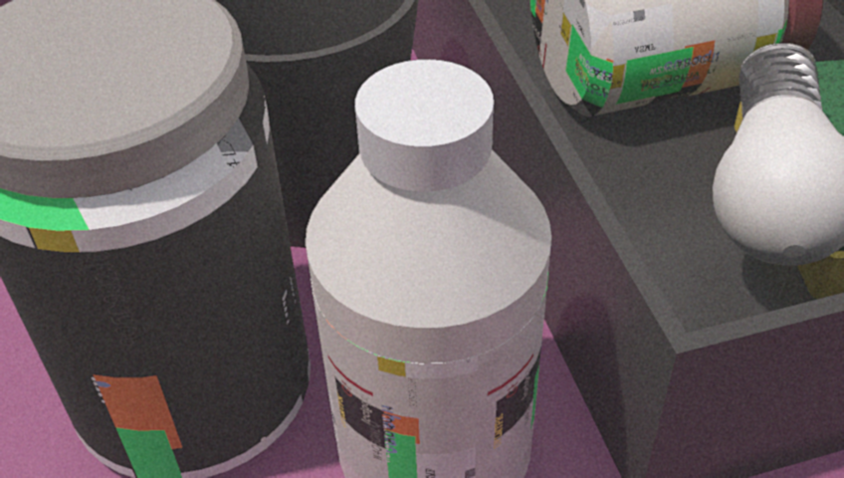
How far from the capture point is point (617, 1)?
361mm

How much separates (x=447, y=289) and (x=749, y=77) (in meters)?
0.169

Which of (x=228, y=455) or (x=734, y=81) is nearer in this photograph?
(x=228, y=455)

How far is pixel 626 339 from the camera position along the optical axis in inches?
10.82

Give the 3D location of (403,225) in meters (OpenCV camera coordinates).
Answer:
(-0.004, -0.003, 0.223)

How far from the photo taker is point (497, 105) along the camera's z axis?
1.139 ft

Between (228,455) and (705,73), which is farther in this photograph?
(705,73)

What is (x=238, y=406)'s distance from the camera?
28.7 cm

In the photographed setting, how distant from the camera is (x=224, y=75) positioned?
9.07 inches

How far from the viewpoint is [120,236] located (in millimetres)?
227

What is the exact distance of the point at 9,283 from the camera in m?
0.252

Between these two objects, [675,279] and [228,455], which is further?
[675,279]

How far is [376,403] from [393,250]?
4.9cm

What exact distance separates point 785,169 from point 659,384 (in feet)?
0.275

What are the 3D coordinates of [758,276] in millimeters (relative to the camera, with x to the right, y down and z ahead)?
(119, 13, 356)

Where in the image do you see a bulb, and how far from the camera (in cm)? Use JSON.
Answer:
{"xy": [782, 163], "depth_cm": 29.9}

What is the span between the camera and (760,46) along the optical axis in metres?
0.383

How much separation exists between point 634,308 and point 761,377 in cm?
3.8
